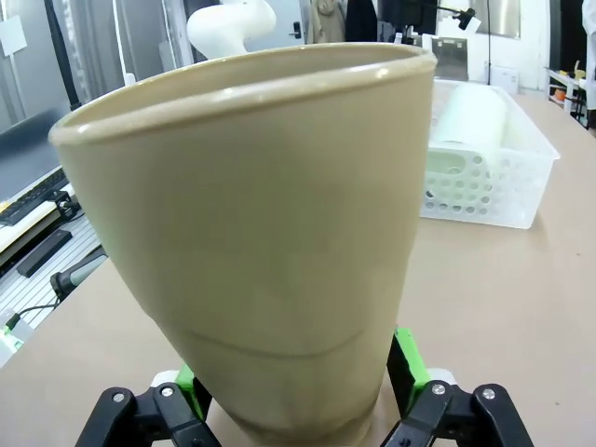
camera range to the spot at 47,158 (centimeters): 89.6
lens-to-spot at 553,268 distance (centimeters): 20.9
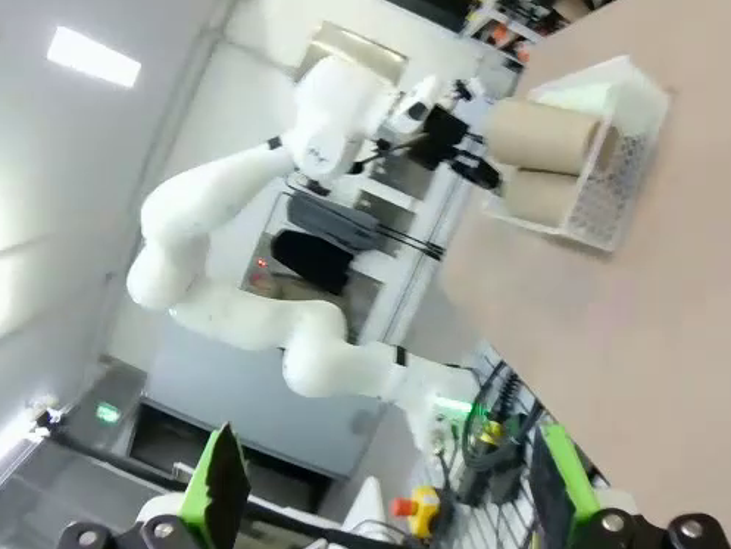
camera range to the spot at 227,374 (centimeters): 397.3
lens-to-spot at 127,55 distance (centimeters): 264.9
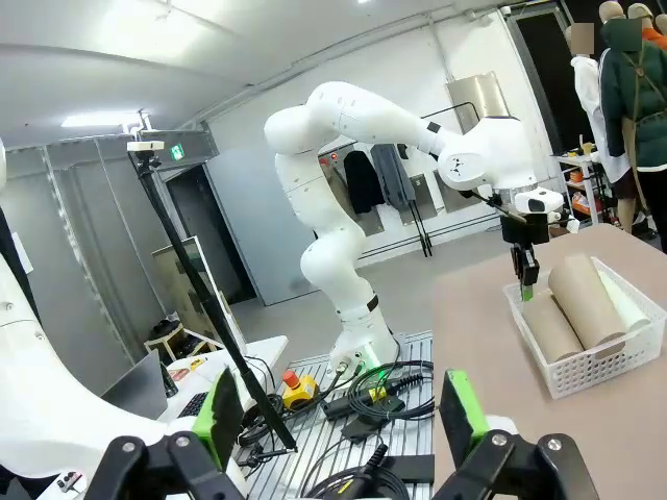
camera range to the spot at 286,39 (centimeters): 265.7
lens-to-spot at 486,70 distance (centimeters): 333.5
